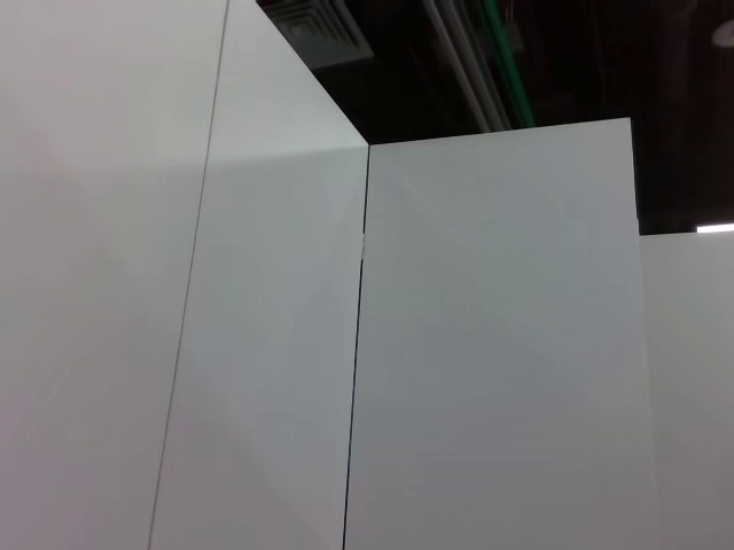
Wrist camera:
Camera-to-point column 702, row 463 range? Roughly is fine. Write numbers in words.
one hundred thirty-two centimetres
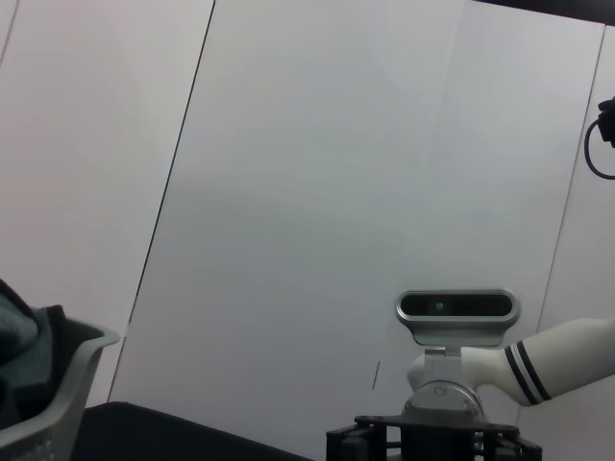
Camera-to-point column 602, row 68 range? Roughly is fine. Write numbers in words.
one hundred fifteen centimetres
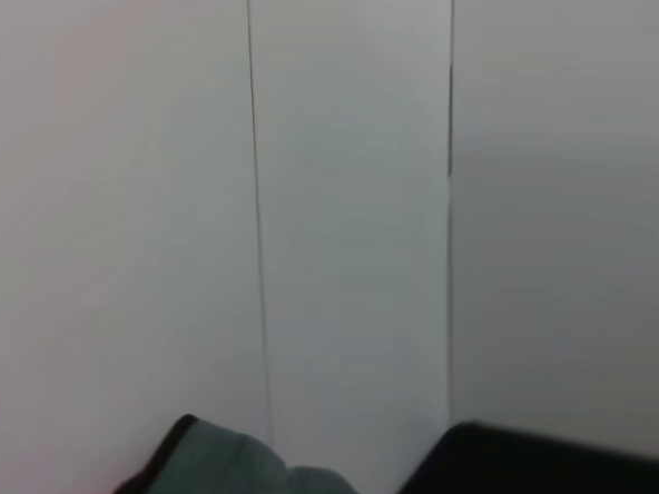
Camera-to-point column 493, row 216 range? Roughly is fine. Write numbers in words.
eighty-one centimetres
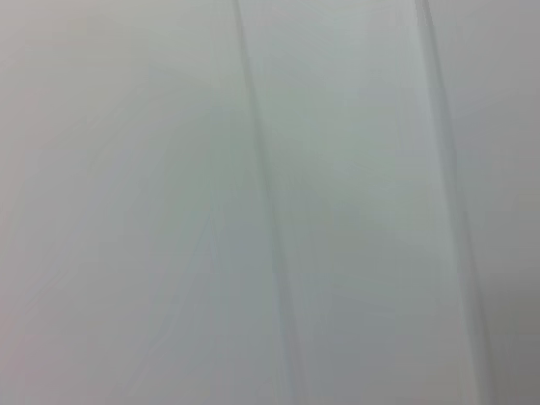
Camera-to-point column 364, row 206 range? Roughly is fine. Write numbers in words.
sixty-eight centimetres
